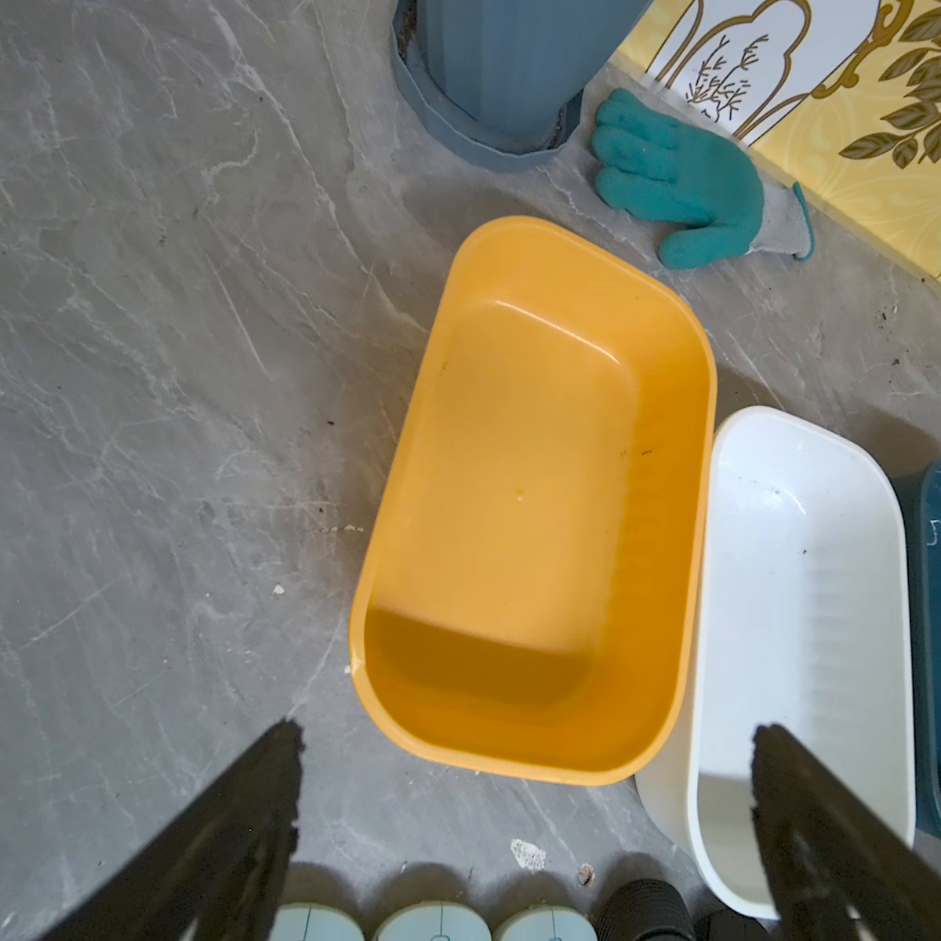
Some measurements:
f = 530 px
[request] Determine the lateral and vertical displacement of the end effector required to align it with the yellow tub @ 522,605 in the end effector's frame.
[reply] right 0.2 cm, down 11.5 cm
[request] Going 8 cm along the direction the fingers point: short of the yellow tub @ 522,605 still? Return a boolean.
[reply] true
